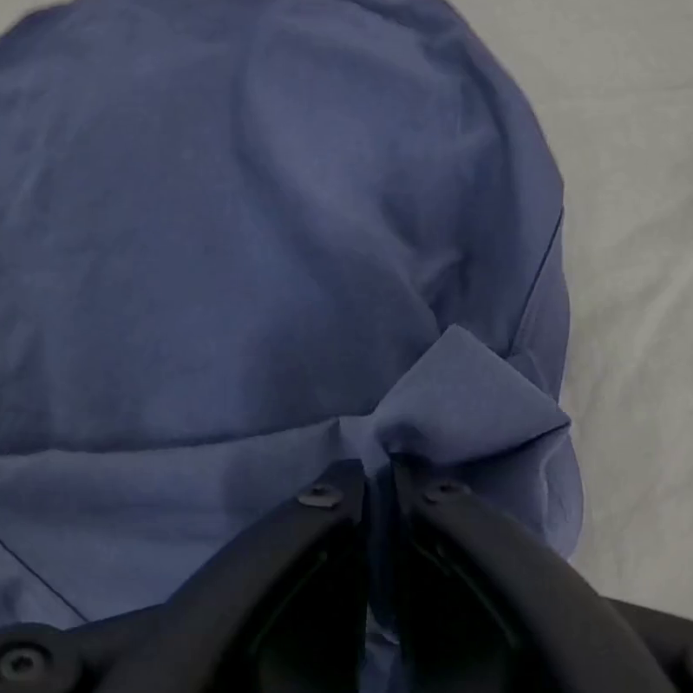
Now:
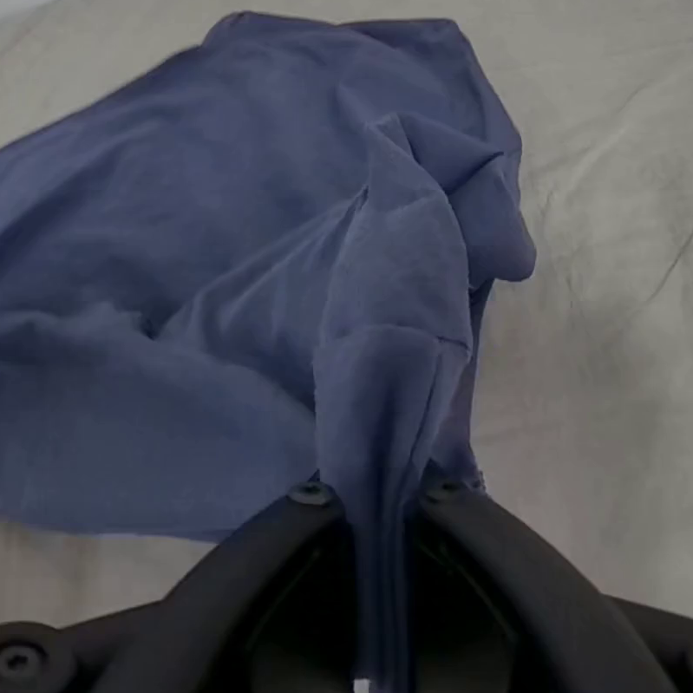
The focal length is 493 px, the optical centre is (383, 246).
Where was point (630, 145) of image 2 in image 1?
out of view
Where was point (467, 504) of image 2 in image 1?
on the gripper
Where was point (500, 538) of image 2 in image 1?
on the gripper
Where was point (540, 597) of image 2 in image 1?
on the gripper
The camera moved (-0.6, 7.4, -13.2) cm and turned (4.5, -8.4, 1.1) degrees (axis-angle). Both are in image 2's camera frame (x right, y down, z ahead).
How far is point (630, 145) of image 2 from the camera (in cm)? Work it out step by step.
Match in image 1: out of view, so can't triangulate
Depth by eye ≈ 26.8 cm
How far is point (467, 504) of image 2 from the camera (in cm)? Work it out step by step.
Match in image 1: it moves with the camera, so can't triangulate
Depth by eye ≈ 8.0 cm
